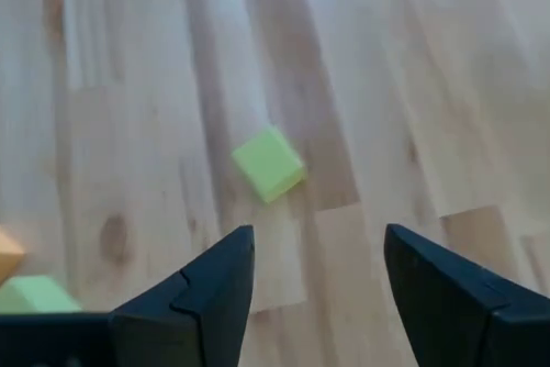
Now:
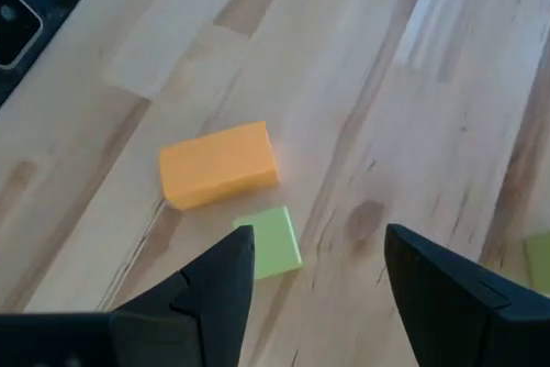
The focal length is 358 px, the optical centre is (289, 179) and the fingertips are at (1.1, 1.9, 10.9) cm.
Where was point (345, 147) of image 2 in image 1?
[67, 192]
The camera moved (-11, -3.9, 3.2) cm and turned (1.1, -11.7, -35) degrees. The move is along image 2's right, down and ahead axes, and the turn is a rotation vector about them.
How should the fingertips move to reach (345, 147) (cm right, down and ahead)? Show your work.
Same point in image 1: (67, 192)
Lens distortion: small
With the camera's turn undone = (67, 192) rotated by (-1.1, 11.7, 35) degrees = (181, 100)
Parallax in x = 181 - 345 = -164 px
Pixels from centre = 181 - 289 = -108 px
Depth = (focal length × move right - pixels from centre × move ahead) / parallax = (358 × (-11) - (-108) × 3.2) / (-164) = (-3938 - (-345.6)) / (-164) = -3592.4 / (-164) = 21.9 cm
Right of the camera = (x - centre x) × depth / focal length = (345 - 289) × 21.9 / 358 = 3.4 cm
Down from the camera = (y - centre y) × depth / focal length = (147 - 179) × 21.9 / 358 = -2.0 cm
From the fingertips = (right, down, depth) - fingertips = (3.4, -2.0, 21.9) - (1.1, 1.9, 10.9) = (2.3, -3.9, 11.0) cm
Is that point where the fingertips would close? no
